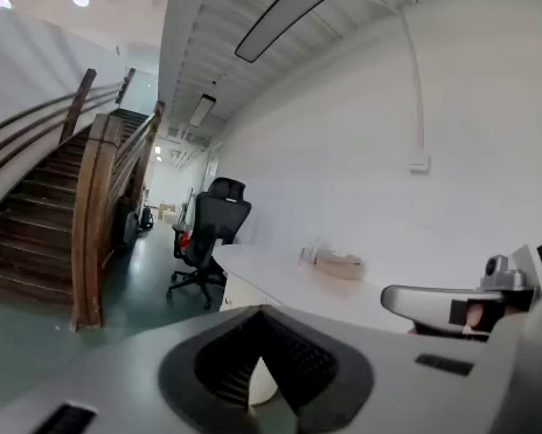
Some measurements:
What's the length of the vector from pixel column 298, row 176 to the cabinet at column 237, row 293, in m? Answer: 0.949
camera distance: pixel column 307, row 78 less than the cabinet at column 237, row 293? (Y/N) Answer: N
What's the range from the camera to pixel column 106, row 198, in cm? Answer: 75.5
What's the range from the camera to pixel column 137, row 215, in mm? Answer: 2066
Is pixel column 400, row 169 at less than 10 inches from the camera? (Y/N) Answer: N
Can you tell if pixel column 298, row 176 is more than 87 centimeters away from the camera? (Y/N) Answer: Y
